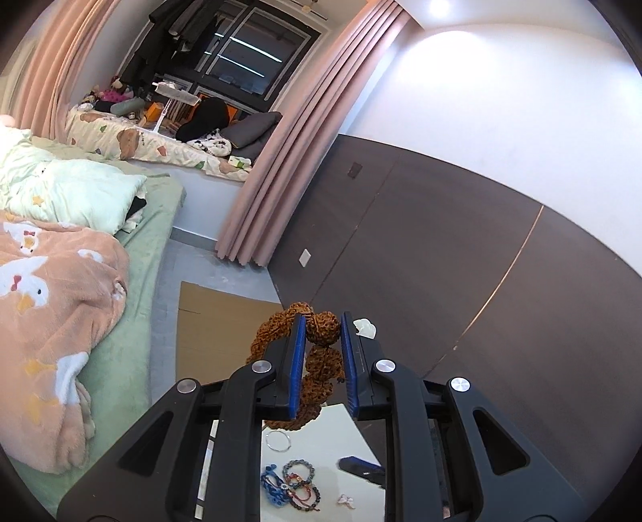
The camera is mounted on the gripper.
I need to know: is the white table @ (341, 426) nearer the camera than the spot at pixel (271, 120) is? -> yes
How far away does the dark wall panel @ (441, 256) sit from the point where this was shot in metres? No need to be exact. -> 0.8
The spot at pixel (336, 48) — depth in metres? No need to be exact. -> 1.2
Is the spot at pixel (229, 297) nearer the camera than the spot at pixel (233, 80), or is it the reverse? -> spot at pixel (229, 297)
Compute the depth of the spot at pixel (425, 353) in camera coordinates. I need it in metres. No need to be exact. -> 0.8
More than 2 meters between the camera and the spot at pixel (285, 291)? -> no
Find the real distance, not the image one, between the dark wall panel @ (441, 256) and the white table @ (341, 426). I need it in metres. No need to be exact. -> 0.7
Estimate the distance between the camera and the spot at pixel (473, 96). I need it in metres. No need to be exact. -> 0.8
